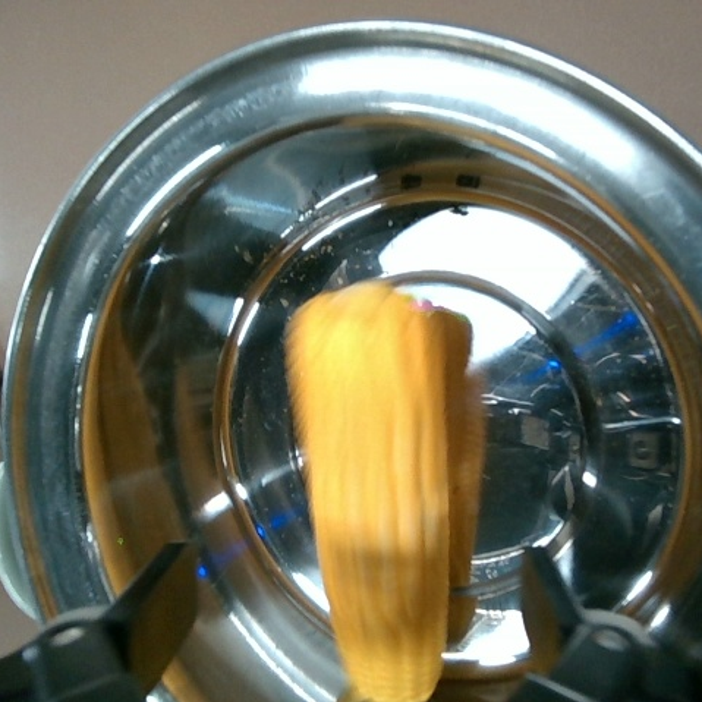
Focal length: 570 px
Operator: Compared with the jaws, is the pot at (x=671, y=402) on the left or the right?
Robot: right
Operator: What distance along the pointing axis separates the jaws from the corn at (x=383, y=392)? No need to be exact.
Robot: 0.01 m
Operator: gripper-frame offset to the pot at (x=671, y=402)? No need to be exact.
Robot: right by 0.11 m; up by 0.04 m; forward by 0.04 m
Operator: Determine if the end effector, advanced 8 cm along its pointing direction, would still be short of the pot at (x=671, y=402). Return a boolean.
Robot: false
